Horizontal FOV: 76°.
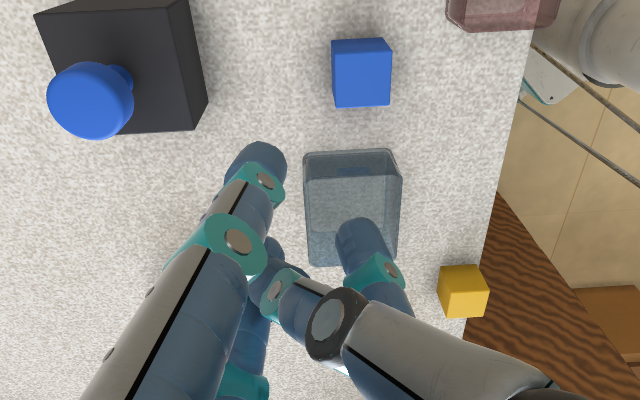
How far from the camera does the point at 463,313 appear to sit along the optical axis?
540mm

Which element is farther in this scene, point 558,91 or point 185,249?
point 558,91

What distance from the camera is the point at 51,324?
1.938 ft

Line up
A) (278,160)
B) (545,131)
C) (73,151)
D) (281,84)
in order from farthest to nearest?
(545,131) → (73,151) → (281,84) → (278,160)

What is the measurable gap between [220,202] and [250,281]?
2.0 cm

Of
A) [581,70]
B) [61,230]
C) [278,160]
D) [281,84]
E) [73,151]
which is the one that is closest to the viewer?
[278,160]

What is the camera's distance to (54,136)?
0.433 metres

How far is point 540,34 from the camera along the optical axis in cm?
77.8

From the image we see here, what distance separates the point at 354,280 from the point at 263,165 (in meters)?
0.044

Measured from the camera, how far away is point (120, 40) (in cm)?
31.7

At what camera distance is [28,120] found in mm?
422

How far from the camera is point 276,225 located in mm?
510

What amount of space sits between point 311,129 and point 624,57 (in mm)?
481

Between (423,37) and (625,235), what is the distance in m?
1.627

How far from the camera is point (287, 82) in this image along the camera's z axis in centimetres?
41.2

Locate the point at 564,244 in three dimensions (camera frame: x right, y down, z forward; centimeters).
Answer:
(94.5, 17.2, 159.4)

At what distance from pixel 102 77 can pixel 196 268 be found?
25.6 cm

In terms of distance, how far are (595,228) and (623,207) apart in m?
0.117

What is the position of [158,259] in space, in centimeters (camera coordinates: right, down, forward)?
(-20.8, 7.7, 53.2)

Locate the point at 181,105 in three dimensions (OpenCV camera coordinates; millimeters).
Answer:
(-117, -80, 348)

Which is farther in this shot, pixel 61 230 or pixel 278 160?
pixel 61 230

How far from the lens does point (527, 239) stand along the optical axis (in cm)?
118.2

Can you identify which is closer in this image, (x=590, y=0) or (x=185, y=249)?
(x=185, y=249)
